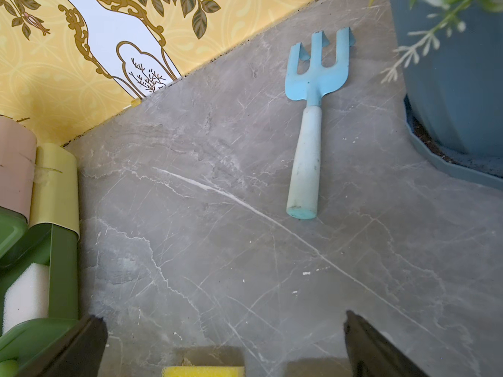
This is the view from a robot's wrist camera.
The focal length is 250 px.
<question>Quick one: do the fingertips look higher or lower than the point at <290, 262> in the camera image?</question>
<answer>lower</answer>
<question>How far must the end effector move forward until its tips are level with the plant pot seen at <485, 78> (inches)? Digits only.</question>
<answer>2.6</answer>
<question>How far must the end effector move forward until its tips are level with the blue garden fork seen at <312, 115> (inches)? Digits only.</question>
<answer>7.3</answer>
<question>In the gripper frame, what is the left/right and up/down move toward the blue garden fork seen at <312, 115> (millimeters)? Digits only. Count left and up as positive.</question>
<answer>[-91, 36]</answer>
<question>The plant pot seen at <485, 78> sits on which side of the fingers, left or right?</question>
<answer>right</answer>
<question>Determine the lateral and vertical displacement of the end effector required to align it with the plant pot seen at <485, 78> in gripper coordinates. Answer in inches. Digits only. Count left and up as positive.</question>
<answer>[-5.0, 3.1]</answer>
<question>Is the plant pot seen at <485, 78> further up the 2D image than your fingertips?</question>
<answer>yes</answer>
